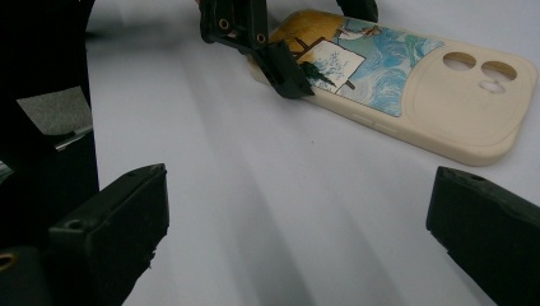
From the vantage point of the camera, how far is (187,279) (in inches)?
5.41

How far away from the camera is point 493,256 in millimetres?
67

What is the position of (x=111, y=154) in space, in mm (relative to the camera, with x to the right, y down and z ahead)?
(-110, 1, 192)

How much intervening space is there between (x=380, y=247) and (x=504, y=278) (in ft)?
0.22

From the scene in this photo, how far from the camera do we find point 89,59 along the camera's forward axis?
0.27 meters

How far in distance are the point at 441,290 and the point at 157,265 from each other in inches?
5.28

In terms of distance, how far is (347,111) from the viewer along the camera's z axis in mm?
168

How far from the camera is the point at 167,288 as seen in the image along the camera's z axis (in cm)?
13.7

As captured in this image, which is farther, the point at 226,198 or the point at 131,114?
the point at 131,114

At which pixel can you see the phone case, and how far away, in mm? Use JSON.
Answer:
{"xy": [406, 82], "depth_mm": 165}

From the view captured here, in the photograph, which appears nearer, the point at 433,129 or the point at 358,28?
the point at 433,129

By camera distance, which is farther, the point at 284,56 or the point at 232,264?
the point at 284,56

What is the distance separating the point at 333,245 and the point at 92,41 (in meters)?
0.30

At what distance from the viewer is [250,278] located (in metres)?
0.13

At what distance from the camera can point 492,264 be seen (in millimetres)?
67

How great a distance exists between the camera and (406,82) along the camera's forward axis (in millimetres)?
165

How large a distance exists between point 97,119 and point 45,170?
9.4 cm

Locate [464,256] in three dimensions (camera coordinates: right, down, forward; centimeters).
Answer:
(5.4, 2.9, 7.6)
